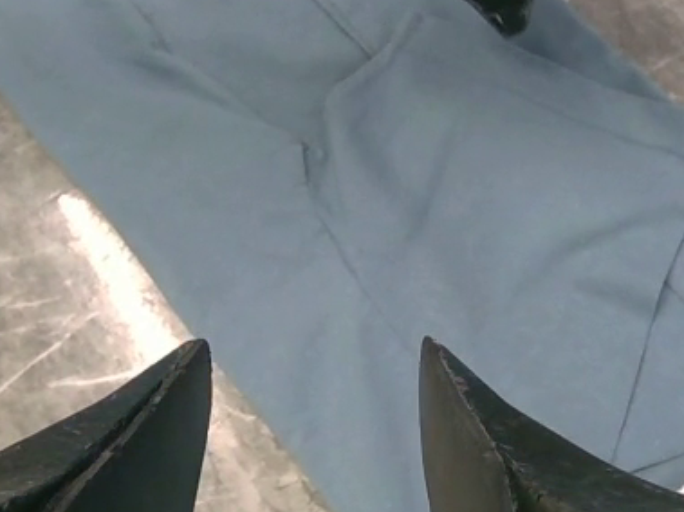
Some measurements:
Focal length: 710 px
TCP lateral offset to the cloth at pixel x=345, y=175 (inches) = 0.3 to the right
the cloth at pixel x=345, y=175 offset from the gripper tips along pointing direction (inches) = 8.4
